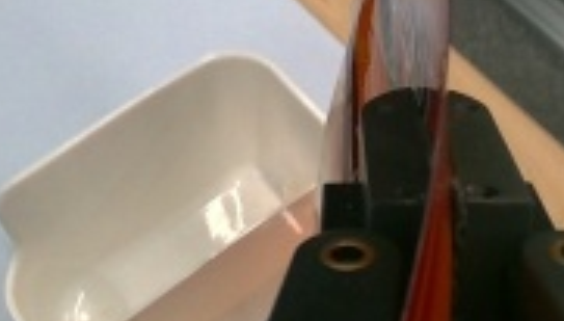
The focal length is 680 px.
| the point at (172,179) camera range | 334 millimetres |
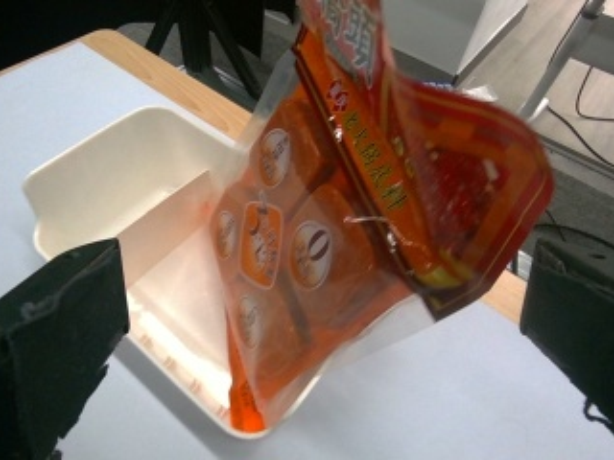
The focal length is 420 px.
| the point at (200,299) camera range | 329 millimetres |
